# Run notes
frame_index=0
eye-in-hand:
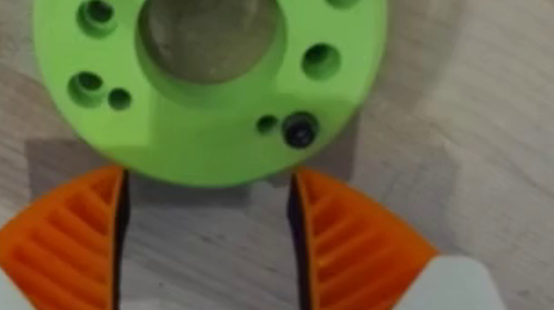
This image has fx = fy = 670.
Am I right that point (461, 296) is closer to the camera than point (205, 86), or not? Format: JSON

{"value": true}

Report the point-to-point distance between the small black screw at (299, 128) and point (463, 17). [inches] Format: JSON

{"value_in": 2.3}

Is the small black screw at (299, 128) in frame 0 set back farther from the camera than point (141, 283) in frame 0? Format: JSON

{"value": false}

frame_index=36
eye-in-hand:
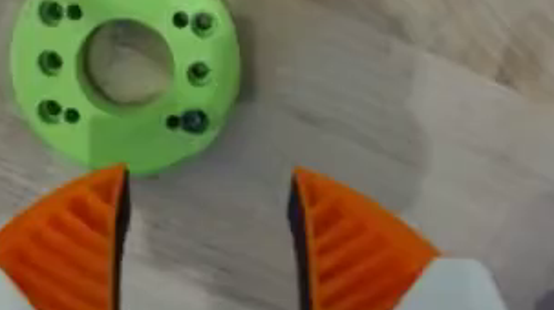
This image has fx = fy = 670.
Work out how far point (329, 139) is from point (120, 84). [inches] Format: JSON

{"value_in": 3.6}

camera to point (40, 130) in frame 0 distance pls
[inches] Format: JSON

{"value_in": 7.7}

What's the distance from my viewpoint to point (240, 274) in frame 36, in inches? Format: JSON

{"value_in": 12.0}

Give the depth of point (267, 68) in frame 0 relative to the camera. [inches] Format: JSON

{"value_in": 7.2}

